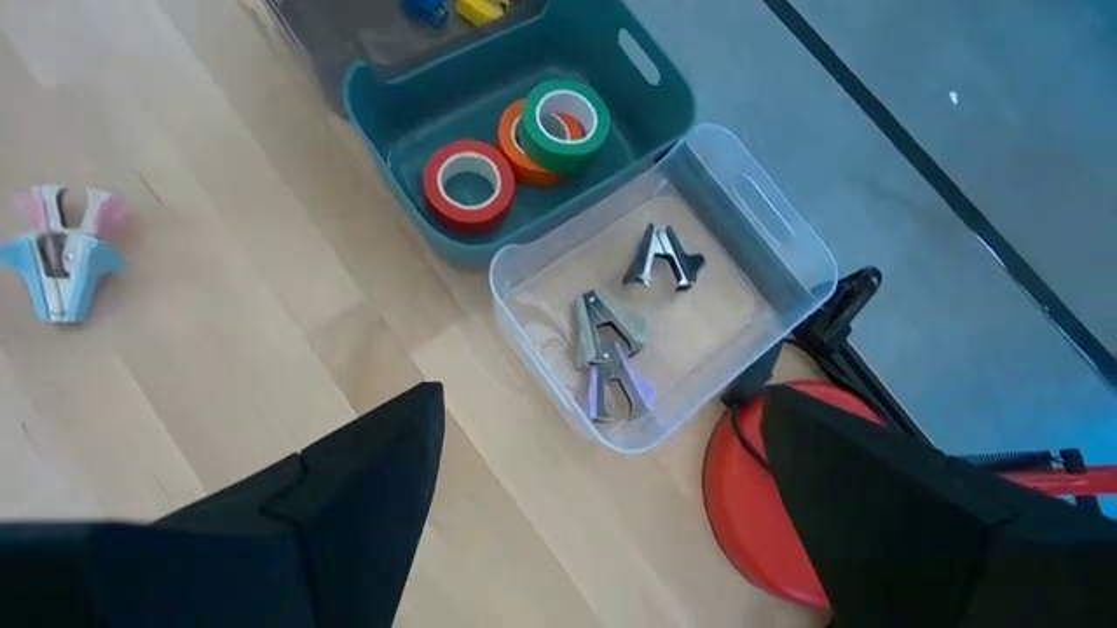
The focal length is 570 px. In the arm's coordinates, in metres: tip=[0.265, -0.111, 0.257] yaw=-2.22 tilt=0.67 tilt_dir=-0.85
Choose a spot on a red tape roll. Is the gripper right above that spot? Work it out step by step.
Red tape roll: at (466, 156)
Where the gripper would land: (502, 462)
Gap right in the image: about -0.034 m
Gap up in the image: about 0.204 m
Image right, in the arm's axes = (cos(yaw), sin(yaw)) = (cos(-2.22), sin(-2.22)) = (-0.605, -0.797)
Image up, in the arm's axes = (-sin(yaw), cos(yaw)) = (0.797, -0.605)
Move = gap right * image right + gap up * image up = -0.034 * (-0.605, -0.797) + 0.204 * (0.797, -0.605) = (0.183, -0.096) m
Target = tip + move = (0.265, -0.111) + (0.183, -0.096) = (0.448, -0.207) m
Distance to move = sqrt(0.183^2 + (-0.096)^2) = 0.207 m
Lined up (within 0.02 m)? 0.207 >= 0.02, so no
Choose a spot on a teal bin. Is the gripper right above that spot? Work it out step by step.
Teal bin: at (583, 42)
Where the gripper would land: (502, 462)
Gap right in the image: about 0.047 m
Gap up in the image: about 0.303 m
Image right, in the arm's axes = (cos(yaw), sin(yaw)) = (cos(-2.22), sin(-2.22)) = (-0.605, -0.797)
Image up, in the arm's axes = (-sin(yaw), cos(yaw)) = (0.797, -0.605)
Move = gap right * image right + gap up * image up = 0.047 * (-0.605, -0.797) + 0.303 * (0.797, -0.605) = (0.213, -0.221) m
Target = tip + move = (0.265, -0.111) + (0.213, -0.221) = (0.478, -0.332) m
Distance to move = sqrt(0.213^2 + (-0.221)^2) = 0.307 m
Lined up (within 0.02 m)? 0.307 >= 0.02, so no
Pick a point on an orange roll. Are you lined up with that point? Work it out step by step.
Orange roll: at (533, 175)
Where the gripper would land: (502, 462)
Gap right in the image: about 0.013 m
Gap up in the image: about 0.199 m
Image right, in the arm's axes = (cos(yaw), sin(yaw)) = (cos(-2.22), sin(-2.22)) = (-0.605, -0.797)
Image up, in the arm's axes = (-sin(yaw), cos(yaw)) = (0.797, -0.605)
Move = gap right * image right + gap up * image up = 0.013 * (-0.605, -0.797) + 0.199 * (0.797, -0.605) = (0.151, -0.131) m
Target = tip + move = (0.265, -0.111) + (0.151, -0.131) = (0.416, -0.242) m
Distance to move = sqrt(0.151^2 + (-0.131)^2) = 0.200 m
Lined up (within 0.02 m)? 0.200 >= 0.02, so no
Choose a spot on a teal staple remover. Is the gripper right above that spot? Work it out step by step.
Teal staple remover: at (63, 255)
Where the gripper would land: (502, 462)
Gap right in the image: about -0.267 m
Gap up in the image: about 0.114 m
Image right, in the arm's axes = (cos(yaw), sin(yaw)) = (cos(-2.22), sin(-2.22)) = (-0.605, -0.797)
Image up, in the arm's axes = (-sin(yaw), cos(yaw)) = (0.797, -0.605)
Move = gap right * image right + gap up * image up = -0.267 * (-0.605, -0.797) + 0.114 * (0.797, -0.605) = (0.252, 0.144) m
Target = tip + move = (0.265, -0.111) + (0.252, 0.144) = (0.517, 0.033) m
Distance to move = sqrt(0.252^2 + 0.144^2) = 0.290 m
Lined up (within 0.02 m)? 0.290 >= 0.02, so no
